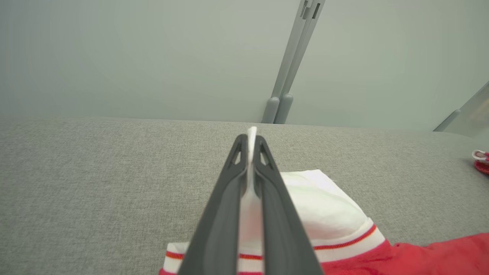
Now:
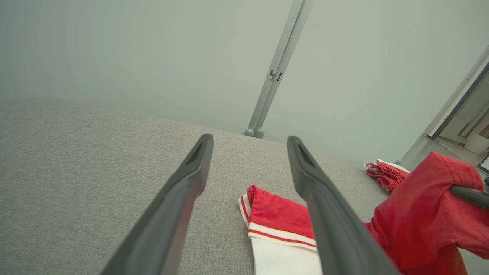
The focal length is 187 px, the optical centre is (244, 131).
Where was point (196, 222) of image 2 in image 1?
out of view
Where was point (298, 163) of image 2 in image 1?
on the gripper
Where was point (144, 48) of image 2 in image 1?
out of view
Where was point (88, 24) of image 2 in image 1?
out of view
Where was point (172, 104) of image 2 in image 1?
[159, 79]
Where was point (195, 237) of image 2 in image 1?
out of view
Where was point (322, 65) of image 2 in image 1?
out of view
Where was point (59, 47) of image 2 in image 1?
out of view
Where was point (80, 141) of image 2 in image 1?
out of view
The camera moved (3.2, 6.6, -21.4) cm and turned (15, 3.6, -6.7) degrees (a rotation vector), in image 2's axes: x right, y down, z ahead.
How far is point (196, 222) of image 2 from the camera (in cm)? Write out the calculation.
In image 1: out of view, so can't triangulate
Estimated depth ≈ 22.1 cm
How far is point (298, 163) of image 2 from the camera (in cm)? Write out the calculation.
In image 1: it moves with the camera, so can't triangulate
Estimated depth ≈ 8.2 cm
